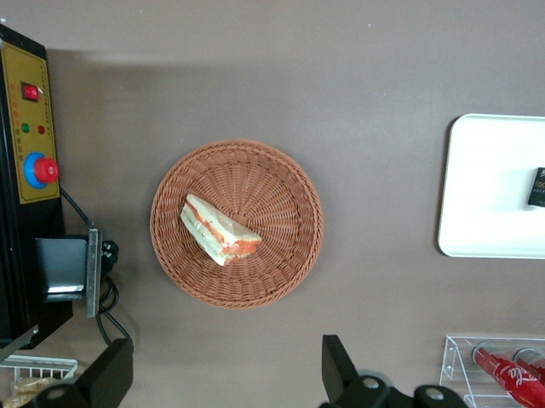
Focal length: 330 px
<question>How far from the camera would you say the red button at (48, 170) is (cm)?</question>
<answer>Depth: 53cm.</answer>
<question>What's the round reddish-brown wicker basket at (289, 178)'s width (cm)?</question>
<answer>Something like 30cm.</answer>
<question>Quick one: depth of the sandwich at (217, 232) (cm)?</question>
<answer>54cm from the camera.</answer>
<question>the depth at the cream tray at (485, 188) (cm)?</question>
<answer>That's 62cm.</answer>
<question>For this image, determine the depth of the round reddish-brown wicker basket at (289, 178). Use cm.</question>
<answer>57cm, roughly.</answer>
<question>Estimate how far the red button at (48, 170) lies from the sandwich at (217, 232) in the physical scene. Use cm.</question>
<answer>approx 29cm</answer>
